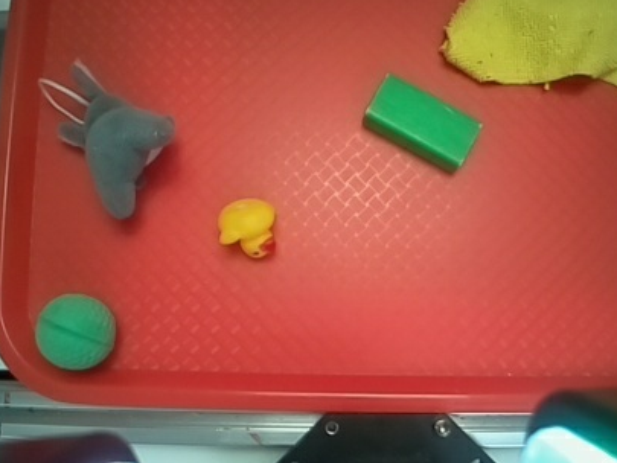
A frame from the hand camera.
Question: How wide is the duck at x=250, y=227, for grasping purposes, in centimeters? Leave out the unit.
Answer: 2.8

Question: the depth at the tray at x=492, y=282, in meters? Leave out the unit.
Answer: 0.286

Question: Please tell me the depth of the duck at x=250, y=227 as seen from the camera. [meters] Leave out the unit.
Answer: 0.258

